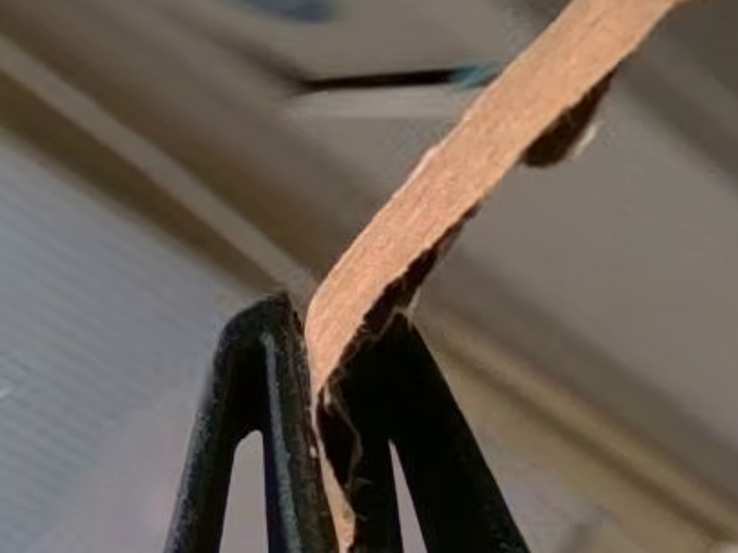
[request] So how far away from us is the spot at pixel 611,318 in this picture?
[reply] Approximately 72.5 cm.
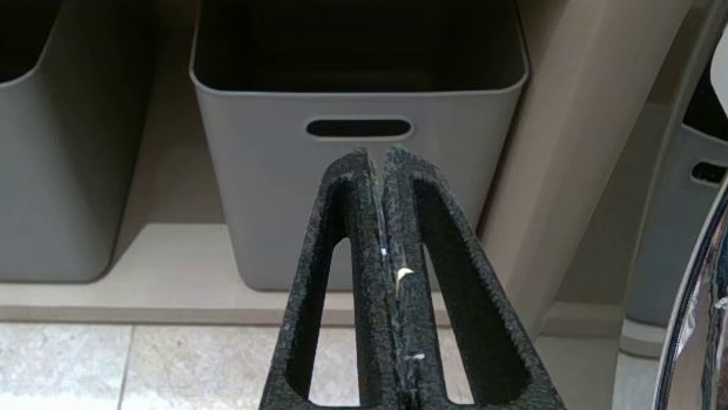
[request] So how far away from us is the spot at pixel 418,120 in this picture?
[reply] Approximately 58.6 cm.
